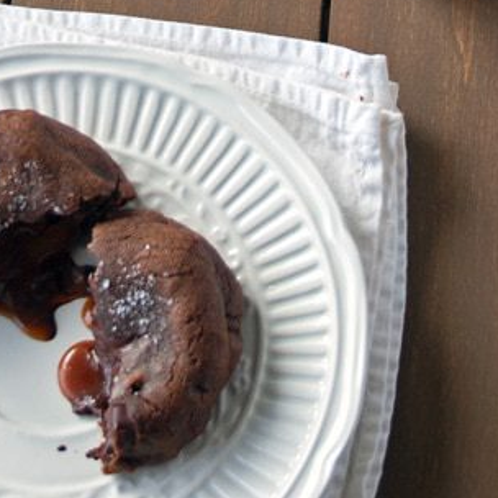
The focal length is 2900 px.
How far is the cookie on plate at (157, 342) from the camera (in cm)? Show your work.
Edges: (147, 209), (147, 468)
Physical size ≈ 6.3 cm
Apparent size = 468 - 209 = 259 px
Depth = focal length · physical size / apparent size = 2900 · 6.3 / 259 = 70.5 cm
